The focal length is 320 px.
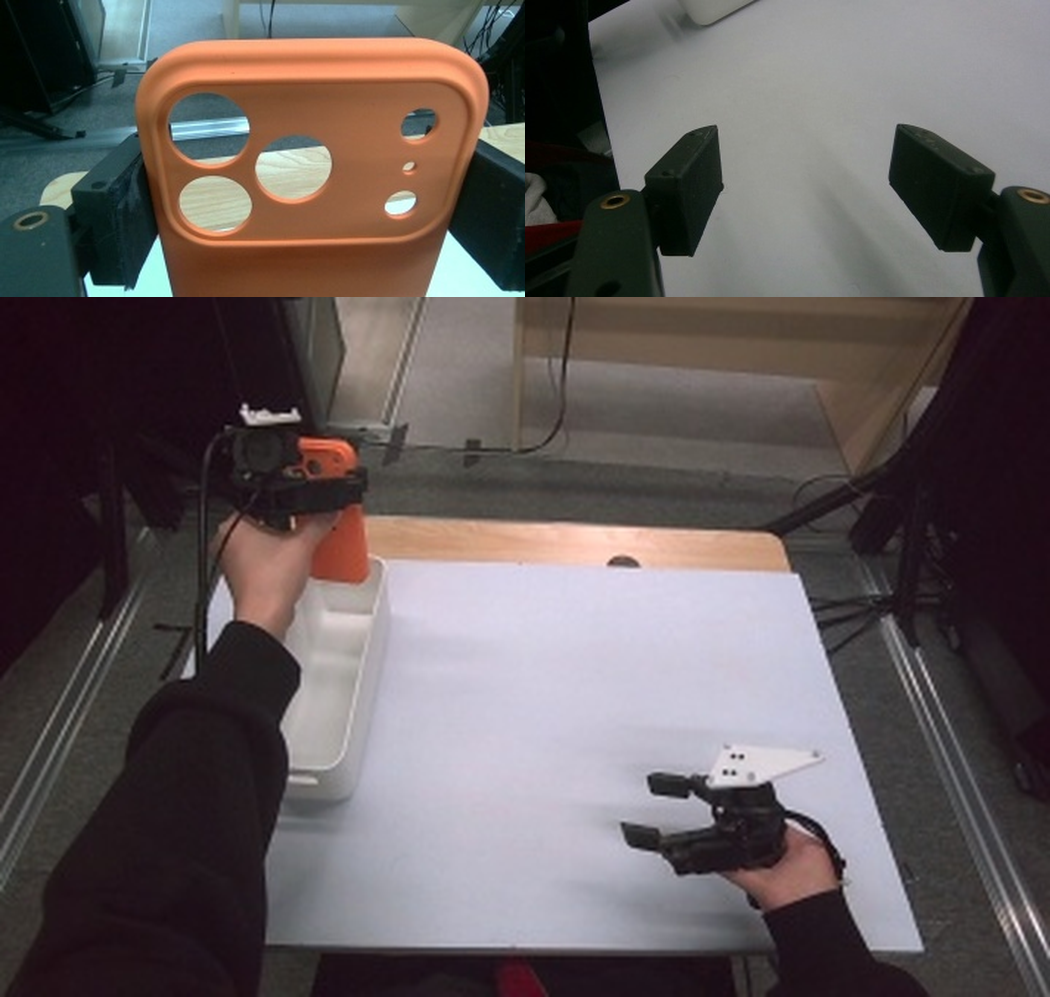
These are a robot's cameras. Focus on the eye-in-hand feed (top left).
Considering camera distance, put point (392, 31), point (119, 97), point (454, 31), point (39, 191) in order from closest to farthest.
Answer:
point (39, 191) < point (119, 97) < point (454, 31) < point (392, 31)

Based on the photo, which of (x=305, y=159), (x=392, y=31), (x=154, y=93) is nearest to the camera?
(x=154, y=93)

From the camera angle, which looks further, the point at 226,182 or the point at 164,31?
the point at 164,31

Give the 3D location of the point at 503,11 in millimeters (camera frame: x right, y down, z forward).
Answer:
(1262, -718, 1635)

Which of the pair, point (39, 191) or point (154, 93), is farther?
point (39, 191)

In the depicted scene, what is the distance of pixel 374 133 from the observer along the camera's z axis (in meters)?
0.06

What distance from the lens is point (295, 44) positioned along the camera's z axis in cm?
5.7

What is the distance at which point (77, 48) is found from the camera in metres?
1.19

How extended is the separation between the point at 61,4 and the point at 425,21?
1.80 metres

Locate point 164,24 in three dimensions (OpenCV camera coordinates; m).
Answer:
(-0.550, -0.696, 1.773)

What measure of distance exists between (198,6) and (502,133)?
6.076 feet

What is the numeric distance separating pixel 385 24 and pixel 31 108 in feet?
6.35

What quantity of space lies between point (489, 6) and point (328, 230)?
6.487ft

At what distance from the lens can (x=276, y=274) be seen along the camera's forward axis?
80 millimetres

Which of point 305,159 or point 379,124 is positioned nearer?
point 379,124

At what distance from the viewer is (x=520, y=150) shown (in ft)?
1.46

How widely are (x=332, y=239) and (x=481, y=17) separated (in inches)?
79.72

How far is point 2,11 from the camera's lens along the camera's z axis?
0.81m

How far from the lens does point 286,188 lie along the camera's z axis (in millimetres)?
371

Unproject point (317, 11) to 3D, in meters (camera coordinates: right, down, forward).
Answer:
(0.360, -0.893, 2.051)

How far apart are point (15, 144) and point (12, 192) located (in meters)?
0.21

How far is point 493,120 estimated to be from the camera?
141.3 centimetres

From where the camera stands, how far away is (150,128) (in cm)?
6.4
